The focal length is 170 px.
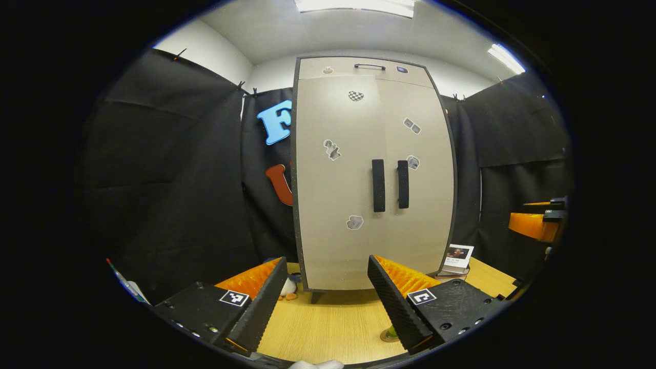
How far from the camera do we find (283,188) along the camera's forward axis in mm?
1040

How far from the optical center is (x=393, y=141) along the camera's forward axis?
42.9cm

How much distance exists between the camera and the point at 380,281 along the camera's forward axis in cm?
10.9

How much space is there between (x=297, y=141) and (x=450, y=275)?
0.86 metres

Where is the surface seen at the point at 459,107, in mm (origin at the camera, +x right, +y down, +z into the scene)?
(1041, -740, 874)

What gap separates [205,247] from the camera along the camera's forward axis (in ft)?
2.00

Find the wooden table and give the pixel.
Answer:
(328, 328)

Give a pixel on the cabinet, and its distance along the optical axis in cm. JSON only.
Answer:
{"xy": [371, 174], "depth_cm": 43.2}

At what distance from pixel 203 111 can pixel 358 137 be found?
80.8cm

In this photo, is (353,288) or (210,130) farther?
(210,130)

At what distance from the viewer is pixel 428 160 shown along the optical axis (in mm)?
429

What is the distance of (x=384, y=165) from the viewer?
43.0 centimetres

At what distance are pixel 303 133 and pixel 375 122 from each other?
20.8 centimetres

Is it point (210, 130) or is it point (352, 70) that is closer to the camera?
point (352, 70)

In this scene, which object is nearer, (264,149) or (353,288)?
(353,288)

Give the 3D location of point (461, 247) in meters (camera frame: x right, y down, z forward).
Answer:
(0.656, 0.346, 0.585)

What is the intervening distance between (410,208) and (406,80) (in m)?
0.50

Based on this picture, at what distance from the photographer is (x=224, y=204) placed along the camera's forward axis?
2.638 ft

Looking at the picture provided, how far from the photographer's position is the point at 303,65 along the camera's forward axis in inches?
16.79
